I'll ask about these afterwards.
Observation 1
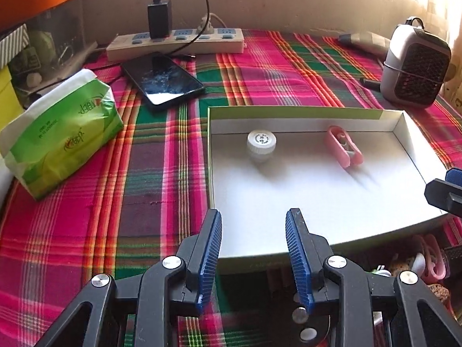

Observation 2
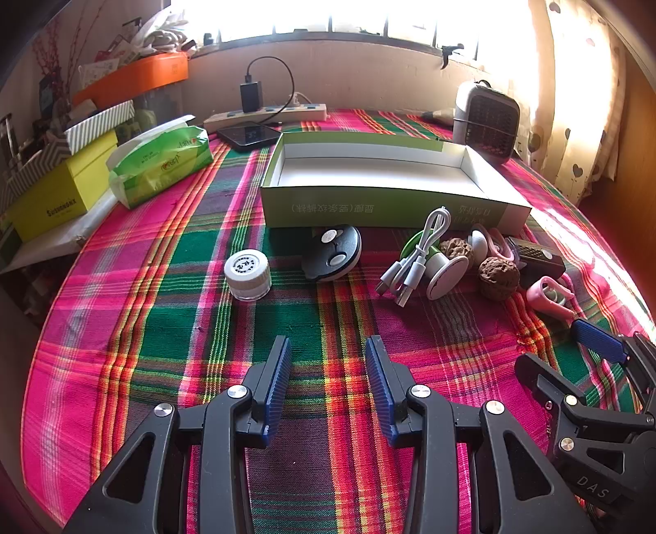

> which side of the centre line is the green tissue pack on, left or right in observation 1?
left
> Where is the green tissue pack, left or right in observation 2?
left
